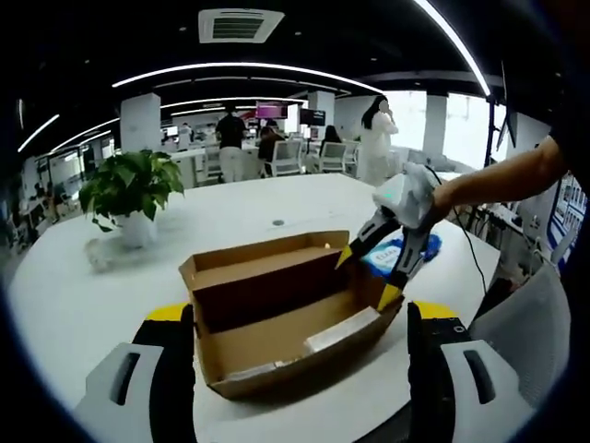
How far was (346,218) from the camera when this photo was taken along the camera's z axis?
69.7 centimetres

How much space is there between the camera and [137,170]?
0.357 metres

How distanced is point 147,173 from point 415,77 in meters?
5.259

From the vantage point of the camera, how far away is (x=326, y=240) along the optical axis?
44.0cm

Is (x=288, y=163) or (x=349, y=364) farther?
(x=288, y=163)

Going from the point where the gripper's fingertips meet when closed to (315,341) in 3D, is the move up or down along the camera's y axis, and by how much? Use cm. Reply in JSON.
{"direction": "down", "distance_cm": 10.4}

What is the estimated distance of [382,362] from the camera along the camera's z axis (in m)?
0.229

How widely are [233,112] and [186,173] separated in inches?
47.30

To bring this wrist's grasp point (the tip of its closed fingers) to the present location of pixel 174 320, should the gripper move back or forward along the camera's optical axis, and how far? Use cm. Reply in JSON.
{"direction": "back", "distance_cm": 5.1}

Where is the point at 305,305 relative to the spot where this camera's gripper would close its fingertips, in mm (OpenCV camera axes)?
(10, 109, 218)

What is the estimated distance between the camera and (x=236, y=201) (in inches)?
31.93

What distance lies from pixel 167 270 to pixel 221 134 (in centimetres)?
262.8

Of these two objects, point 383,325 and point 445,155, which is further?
point 445,155

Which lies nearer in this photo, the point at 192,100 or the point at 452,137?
the point at 452,137

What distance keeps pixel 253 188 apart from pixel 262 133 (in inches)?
83.80

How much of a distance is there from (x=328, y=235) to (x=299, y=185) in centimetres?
64.0

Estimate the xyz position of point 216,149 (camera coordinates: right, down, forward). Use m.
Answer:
(-1.342, -1.095, 2.730)

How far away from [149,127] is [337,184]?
543.5 cm

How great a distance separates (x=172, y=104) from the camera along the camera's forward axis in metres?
4.424

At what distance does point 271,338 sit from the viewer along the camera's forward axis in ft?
0.896

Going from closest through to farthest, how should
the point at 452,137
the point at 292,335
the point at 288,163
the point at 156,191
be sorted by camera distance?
the point at 292,335 < the point at 156,191 < the point at 288,163 < the point at 452,137

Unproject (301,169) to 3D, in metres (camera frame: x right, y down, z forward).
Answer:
(0.006, -0.807, 3.071)

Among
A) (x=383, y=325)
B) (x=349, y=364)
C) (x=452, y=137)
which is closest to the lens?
(x=349, y=364)

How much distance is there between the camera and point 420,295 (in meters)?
0.353

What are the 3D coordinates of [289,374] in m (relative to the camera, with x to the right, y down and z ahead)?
(-0.014, 0.188, 0.183)

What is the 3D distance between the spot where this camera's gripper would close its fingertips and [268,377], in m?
0.137

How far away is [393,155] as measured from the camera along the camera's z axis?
14.910ft
